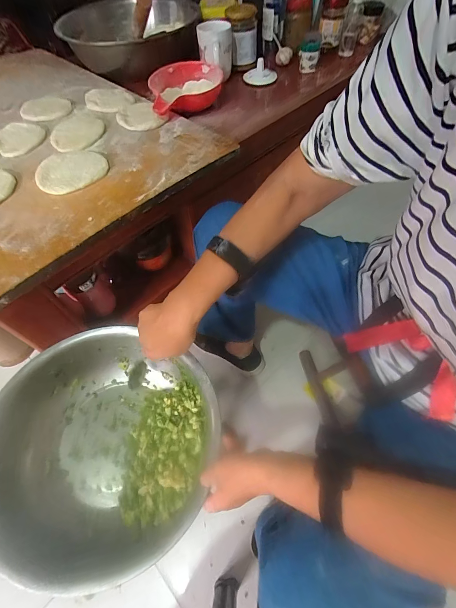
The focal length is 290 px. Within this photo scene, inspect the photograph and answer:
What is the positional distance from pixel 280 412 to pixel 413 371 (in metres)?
0.500

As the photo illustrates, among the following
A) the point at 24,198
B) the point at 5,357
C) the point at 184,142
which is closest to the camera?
the point at 24,198

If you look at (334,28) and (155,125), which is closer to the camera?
(155,125)

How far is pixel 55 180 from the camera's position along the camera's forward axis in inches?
19.61

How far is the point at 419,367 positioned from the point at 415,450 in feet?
0.317

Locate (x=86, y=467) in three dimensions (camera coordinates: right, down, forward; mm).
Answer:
(-231, 268, 473)

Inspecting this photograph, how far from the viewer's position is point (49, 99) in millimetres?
633

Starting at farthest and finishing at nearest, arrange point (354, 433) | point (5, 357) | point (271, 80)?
point (5, 357)
point (271, 80)
point (354, 433)

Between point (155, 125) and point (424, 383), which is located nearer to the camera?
point (424, 383)

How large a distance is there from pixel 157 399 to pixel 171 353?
184 mm

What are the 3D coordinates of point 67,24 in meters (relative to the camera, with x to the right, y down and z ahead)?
(-0.431, -0.751, 0.776)

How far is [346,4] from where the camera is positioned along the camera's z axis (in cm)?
74.5

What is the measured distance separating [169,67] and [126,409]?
2.463 feet

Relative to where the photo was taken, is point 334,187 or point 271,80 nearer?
point 334,187

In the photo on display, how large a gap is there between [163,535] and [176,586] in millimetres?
341

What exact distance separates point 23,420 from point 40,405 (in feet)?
0.101

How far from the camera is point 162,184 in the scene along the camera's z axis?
495 millimetres

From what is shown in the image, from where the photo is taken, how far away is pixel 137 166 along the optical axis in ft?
1.718

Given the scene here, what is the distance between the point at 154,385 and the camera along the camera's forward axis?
0.542 m

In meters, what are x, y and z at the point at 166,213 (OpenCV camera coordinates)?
(-0.129, -0.192, 0.610)

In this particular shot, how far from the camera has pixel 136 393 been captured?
1.780 feet

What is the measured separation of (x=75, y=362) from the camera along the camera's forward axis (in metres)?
0.506

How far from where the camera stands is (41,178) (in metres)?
0.502
